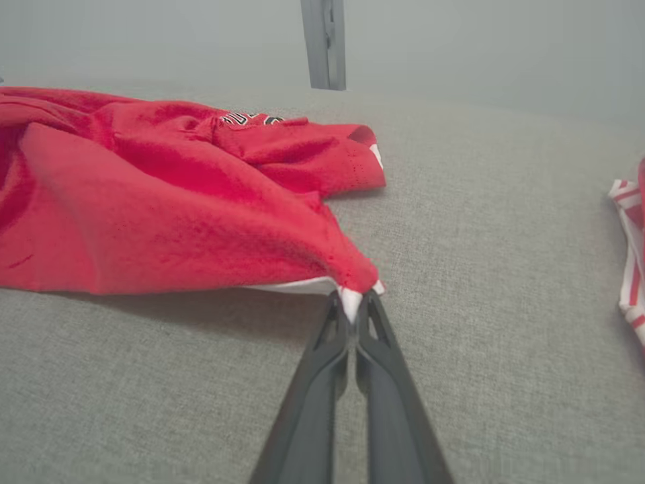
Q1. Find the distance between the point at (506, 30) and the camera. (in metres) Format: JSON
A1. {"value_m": 0.495}

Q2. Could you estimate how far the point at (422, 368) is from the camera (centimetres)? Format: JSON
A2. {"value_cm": 14.1}

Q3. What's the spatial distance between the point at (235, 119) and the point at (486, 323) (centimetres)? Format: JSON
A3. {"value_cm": 22.1}

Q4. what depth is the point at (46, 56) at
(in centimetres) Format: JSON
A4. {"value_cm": 86.1}

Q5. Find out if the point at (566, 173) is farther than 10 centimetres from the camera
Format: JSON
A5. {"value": true}

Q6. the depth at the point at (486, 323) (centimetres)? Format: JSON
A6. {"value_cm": 15.2}

